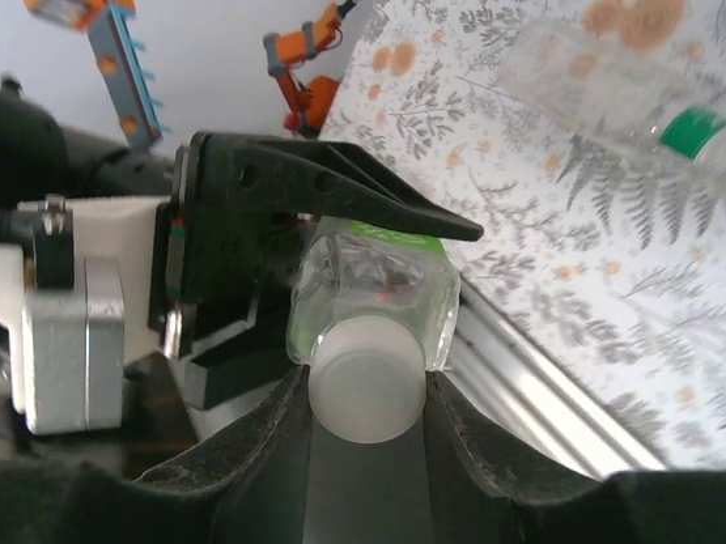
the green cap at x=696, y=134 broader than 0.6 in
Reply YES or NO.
YES.
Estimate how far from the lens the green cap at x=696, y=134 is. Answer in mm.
313 mm.
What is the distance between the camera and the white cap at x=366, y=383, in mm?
137 mm.
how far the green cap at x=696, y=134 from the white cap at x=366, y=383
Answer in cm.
29.6 cm.
